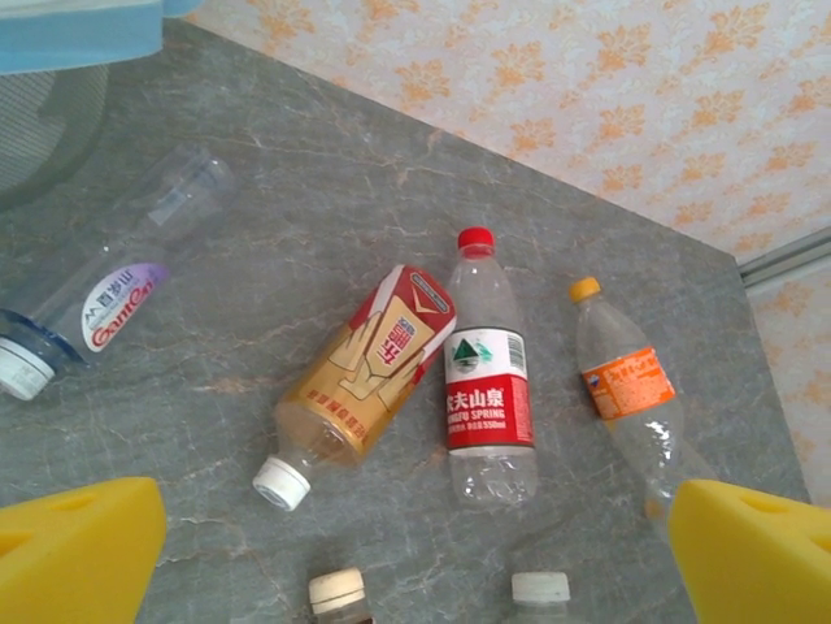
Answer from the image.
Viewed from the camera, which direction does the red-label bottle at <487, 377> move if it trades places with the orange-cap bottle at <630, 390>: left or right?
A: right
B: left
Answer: A
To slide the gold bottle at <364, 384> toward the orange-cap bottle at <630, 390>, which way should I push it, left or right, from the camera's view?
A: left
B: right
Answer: B
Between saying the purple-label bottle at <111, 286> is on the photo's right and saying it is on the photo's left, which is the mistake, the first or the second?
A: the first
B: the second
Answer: A
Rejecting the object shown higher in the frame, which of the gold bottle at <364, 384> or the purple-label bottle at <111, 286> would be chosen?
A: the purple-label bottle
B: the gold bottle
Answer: B
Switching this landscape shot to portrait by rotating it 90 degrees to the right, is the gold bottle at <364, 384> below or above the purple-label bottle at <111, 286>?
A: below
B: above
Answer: A
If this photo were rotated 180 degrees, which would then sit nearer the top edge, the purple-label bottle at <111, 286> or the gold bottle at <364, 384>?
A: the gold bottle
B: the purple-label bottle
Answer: A
